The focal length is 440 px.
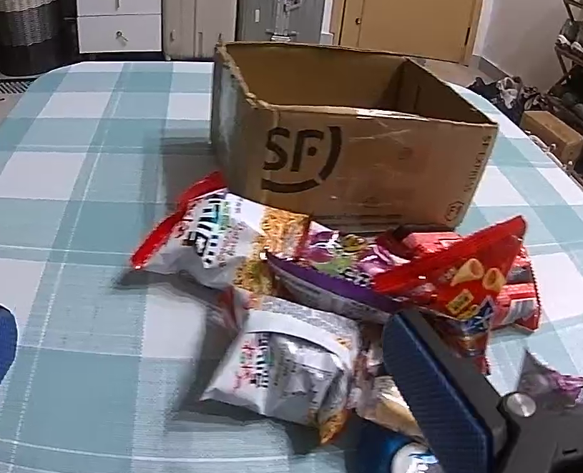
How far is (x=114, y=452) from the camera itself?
19.3 centimetres

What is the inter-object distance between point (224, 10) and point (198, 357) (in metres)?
1.67

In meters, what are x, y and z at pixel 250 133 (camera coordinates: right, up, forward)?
(-0.027, 0.069, 0.290)

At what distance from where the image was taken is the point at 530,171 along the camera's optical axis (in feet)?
1.67

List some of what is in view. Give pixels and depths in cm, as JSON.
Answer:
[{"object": "silver-white packet", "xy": [282, 363], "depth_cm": 20.9}, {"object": "table", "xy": [68, 177], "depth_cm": 36.1}, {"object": "open cardboard box", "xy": [354, 156], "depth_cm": 31.1}]

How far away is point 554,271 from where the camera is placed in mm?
366

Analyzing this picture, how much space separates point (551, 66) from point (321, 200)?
2.28m

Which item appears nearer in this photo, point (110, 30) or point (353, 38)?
point (110, 30)

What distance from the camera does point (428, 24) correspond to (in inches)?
92.15

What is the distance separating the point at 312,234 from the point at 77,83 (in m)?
0.42

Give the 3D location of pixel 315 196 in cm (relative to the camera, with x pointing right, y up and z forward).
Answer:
(1.8, 2.9, 32.6)

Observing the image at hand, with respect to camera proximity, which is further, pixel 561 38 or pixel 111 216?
pixel 561 38

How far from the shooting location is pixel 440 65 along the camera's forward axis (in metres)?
2.42

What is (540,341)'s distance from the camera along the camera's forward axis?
29.8 cm

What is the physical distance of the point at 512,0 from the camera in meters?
2.12

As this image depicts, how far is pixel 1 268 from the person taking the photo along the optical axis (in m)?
0.27

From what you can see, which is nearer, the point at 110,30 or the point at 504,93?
the point at 110,30

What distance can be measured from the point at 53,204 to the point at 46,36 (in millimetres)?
1656
